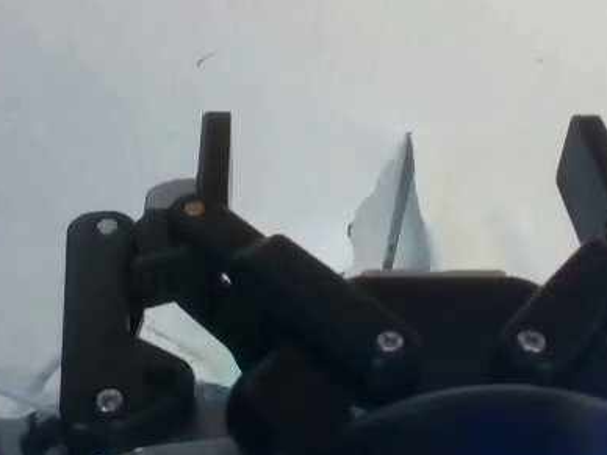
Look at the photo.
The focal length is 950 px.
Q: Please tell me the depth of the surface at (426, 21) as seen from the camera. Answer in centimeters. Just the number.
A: 62.6
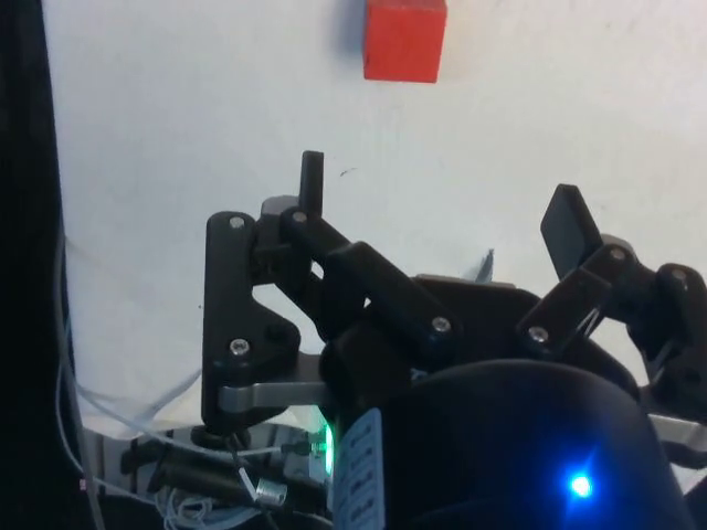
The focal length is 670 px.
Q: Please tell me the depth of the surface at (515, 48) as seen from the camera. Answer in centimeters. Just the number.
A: 48.7
